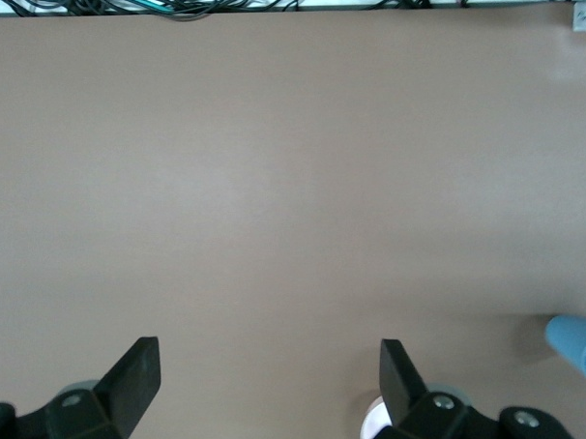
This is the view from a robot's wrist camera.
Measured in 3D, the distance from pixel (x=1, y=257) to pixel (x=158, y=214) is 29.5 cm.
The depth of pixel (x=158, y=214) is 61.7 cm.
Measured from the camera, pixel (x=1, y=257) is 64.5 cm away.
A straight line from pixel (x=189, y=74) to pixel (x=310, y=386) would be 54.0 cm long.
